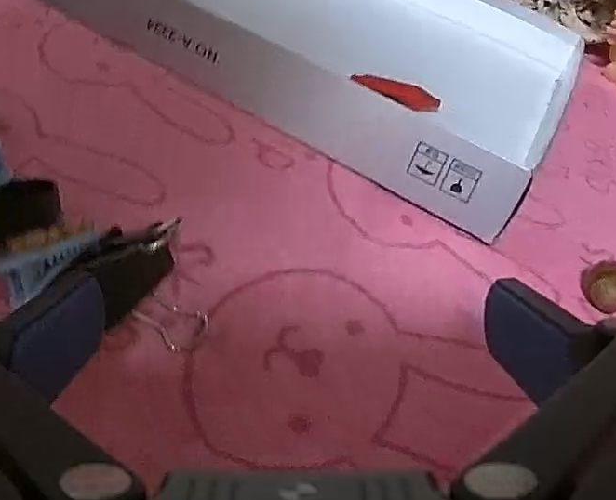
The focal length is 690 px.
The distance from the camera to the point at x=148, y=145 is 25 centimetres.
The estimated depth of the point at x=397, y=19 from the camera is 41 centimetres.
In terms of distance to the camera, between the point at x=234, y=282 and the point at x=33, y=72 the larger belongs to the point at x=33, y=72.
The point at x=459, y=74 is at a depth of 38 centimetres.
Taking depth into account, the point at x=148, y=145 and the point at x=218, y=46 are 5 centimetres apart.
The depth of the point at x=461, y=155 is 25 centimetres.
